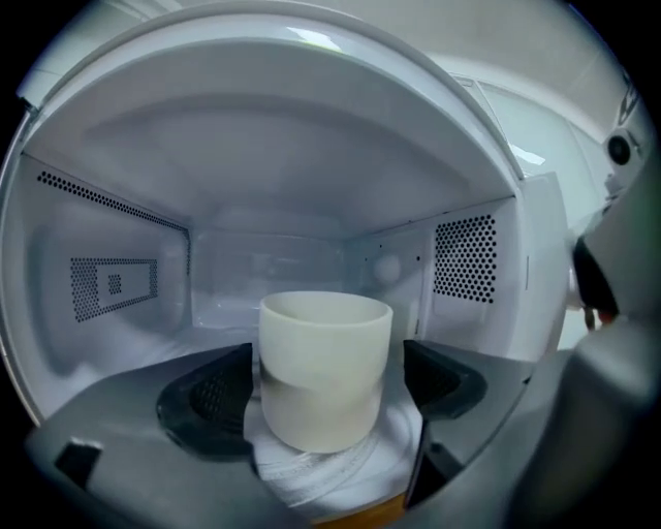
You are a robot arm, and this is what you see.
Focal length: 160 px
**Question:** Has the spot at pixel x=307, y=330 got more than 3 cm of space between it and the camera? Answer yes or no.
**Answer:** yes

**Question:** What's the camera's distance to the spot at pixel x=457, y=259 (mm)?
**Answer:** 97 mm

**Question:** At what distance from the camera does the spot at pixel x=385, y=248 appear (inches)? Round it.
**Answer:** 7 in

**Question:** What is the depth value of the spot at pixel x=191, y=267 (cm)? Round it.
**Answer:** 22 cm

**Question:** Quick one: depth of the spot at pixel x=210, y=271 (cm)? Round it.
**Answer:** 24 cm

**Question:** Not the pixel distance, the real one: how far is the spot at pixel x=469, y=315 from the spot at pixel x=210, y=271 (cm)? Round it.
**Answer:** 34 cm

